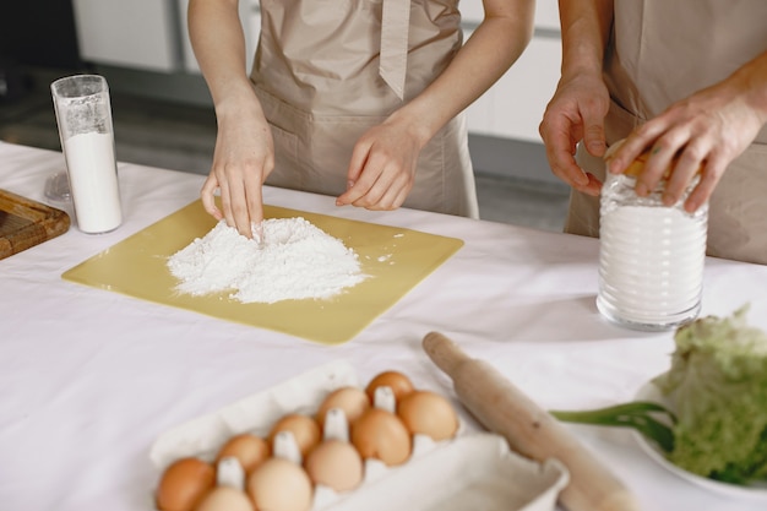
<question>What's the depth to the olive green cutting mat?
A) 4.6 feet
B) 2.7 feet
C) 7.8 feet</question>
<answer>A</answer>
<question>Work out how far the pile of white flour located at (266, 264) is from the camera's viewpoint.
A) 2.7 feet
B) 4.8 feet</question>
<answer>B</answer>
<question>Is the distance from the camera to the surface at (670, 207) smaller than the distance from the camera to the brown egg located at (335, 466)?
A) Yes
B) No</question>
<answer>B</answer>
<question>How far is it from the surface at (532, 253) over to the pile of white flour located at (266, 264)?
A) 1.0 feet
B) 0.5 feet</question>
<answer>A</answer>
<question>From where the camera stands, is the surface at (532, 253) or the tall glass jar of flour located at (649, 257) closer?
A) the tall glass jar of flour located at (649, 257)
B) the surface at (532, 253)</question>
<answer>A</answer>
